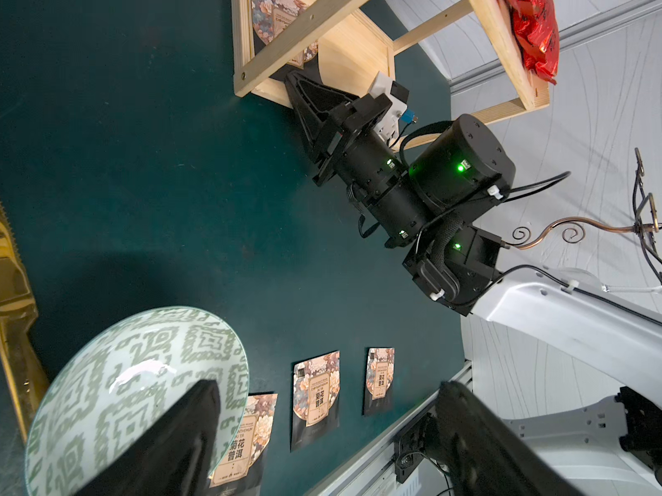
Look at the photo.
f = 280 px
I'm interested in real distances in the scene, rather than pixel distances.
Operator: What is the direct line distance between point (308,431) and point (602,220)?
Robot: ~71.3 centimeters.
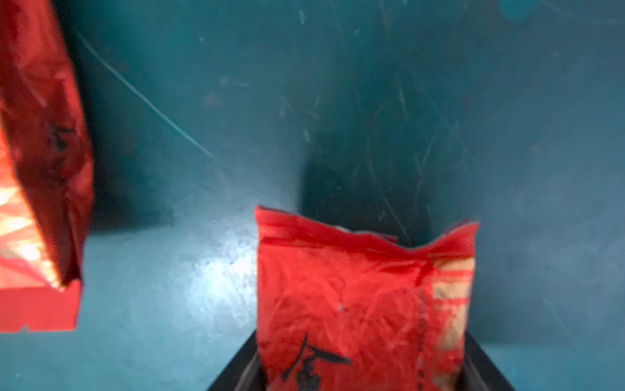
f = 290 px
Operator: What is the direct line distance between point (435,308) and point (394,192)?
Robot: ~3.2 centimeters.
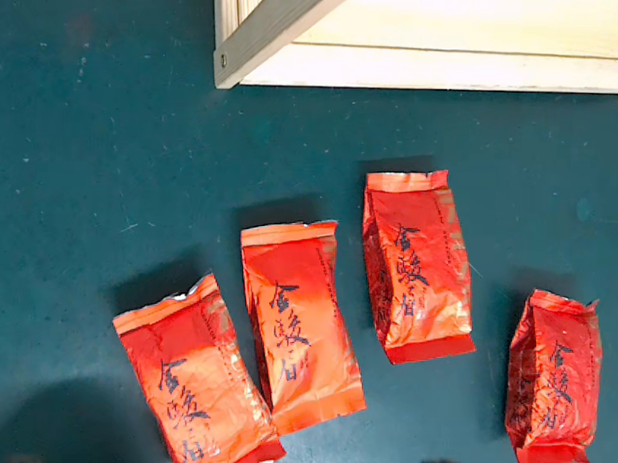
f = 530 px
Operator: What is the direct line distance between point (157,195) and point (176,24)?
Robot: ~8.8 centimeters.
